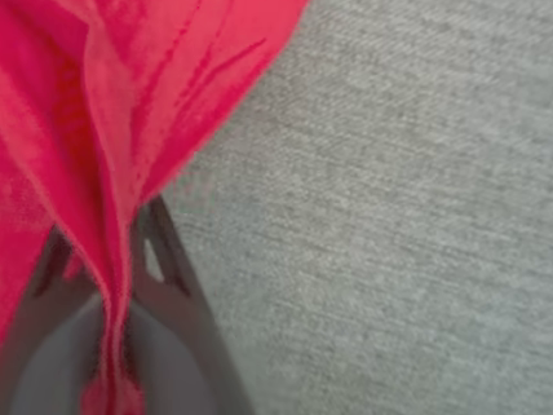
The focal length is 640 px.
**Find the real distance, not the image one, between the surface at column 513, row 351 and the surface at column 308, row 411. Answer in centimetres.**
3.8 centimetres.

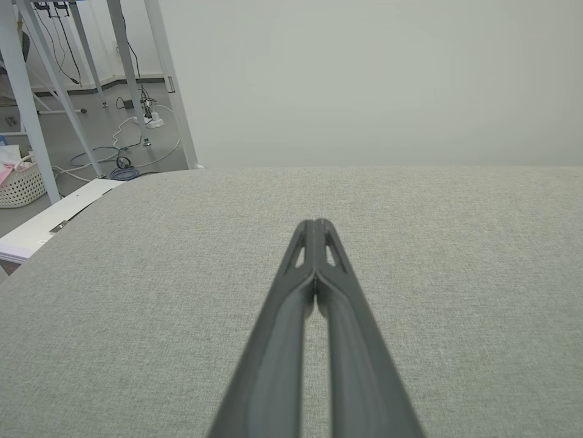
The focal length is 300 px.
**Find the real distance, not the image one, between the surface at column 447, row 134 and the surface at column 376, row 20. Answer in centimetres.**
28.9 centimetres.

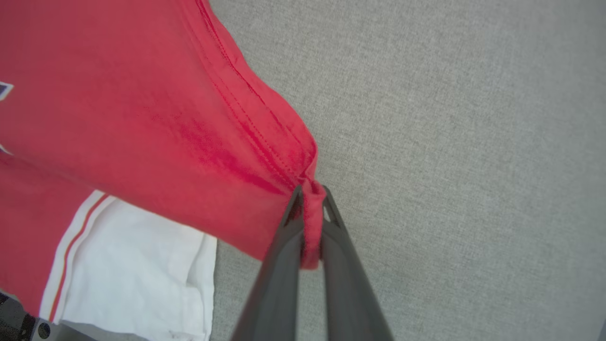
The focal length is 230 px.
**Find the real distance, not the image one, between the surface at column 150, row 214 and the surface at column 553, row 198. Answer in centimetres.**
30.8 centimetres.

